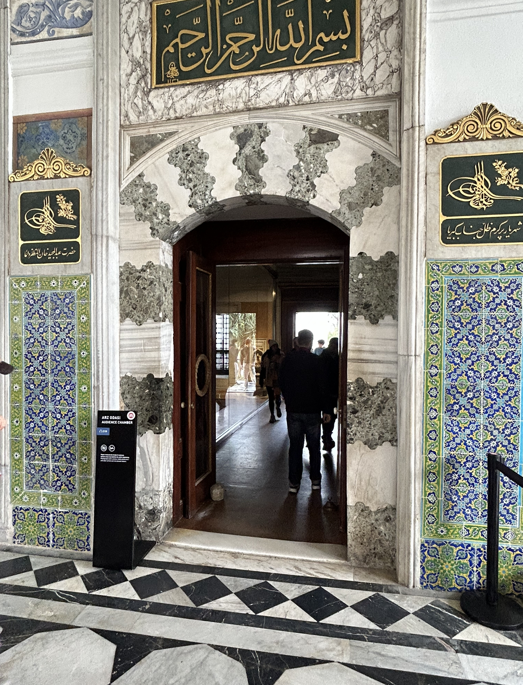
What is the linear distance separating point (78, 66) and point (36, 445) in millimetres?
2704

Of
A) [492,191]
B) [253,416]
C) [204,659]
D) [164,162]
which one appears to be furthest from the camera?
[253,416]

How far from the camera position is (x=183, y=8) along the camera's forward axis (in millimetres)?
3160

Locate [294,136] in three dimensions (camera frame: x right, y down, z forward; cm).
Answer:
(22, -134, 302)

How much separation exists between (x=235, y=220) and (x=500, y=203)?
2.26 meters

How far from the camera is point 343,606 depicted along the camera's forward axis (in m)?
2.59

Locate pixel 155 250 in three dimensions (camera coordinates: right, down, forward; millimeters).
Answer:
(-739, -647, 3254)

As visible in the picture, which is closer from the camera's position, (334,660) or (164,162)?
(334,660)

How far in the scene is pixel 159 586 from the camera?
2805mm

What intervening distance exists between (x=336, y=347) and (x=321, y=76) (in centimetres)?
292

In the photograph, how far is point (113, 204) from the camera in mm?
3232

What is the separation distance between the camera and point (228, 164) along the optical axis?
3.11m

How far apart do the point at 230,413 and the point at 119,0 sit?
575 cm

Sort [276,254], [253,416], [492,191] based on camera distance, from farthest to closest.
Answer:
[253,416] → [276,254] → [492,191]

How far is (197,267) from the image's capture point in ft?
12.8

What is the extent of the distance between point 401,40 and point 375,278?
57.2 inches

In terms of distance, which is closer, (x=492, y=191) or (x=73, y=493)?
(x=492, y=191)

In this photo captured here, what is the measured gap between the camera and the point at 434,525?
110 inches

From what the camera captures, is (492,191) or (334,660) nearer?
(334,660)

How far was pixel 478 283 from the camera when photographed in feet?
8.89

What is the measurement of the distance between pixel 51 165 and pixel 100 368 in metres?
1.47

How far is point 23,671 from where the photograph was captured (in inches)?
82.1

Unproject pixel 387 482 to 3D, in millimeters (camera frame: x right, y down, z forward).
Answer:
(796, 888, 2945)
